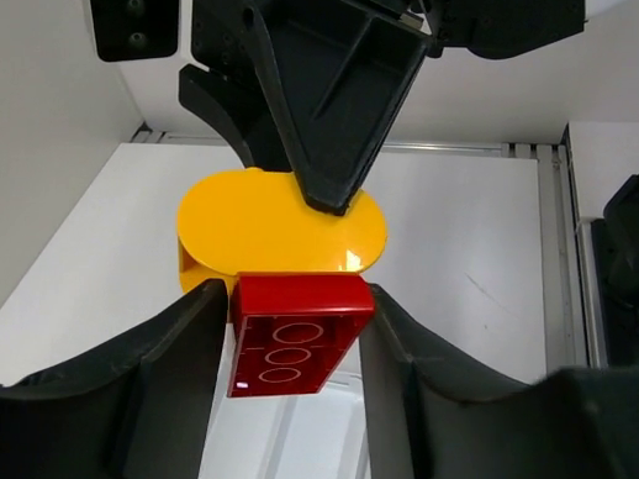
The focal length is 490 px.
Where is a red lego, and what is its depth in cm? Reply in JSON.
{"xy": [299, 322], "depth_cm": 12.0}
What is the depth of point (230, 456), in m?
0.483
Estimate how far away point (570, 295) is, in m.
0.543
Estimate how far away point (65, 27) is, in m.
0.724
